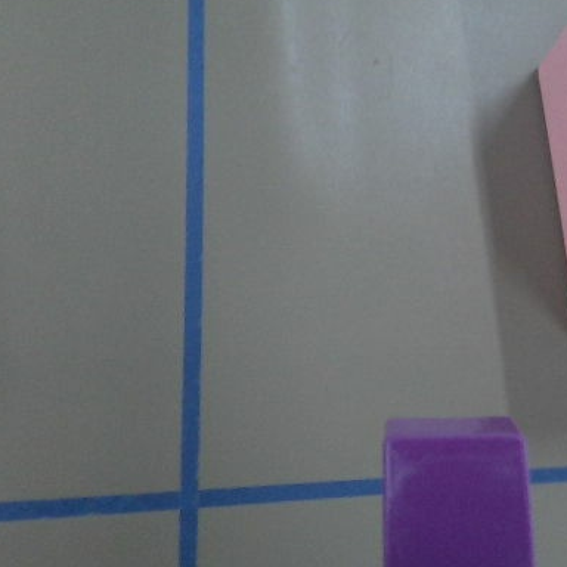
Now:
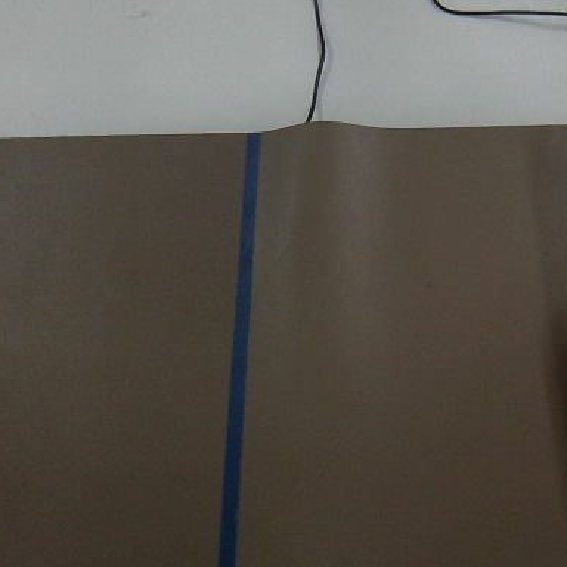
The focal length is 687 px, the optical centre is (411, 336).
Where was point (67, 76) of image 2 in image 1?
out of view
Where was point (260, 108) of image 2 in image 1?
out of view
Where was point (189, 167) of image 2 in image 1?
out of view
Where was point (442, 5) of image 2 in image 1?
out of view
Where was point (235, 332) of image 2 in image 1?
[189, 75]
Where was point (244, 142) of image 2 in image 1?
out of view
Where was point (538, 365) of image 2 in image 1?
[467, 143]
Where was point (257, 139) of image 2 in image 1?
out of view
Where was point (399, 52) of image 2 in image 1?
out of view
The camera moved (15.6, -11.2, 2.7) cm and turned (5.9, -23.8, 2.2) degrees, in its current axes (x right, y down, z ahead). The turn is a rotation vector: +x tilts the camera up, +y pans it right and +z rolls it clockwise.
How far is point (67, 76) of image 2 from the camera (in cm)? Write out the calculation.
In image 1: out of view, so can't triangulate
Depth by eye ≈ 62.8 cm
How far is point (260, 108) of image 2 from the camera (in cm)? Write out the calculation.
In image 1: out of view, so can't triangulate
Depth by eye ≈ 60.7 cm
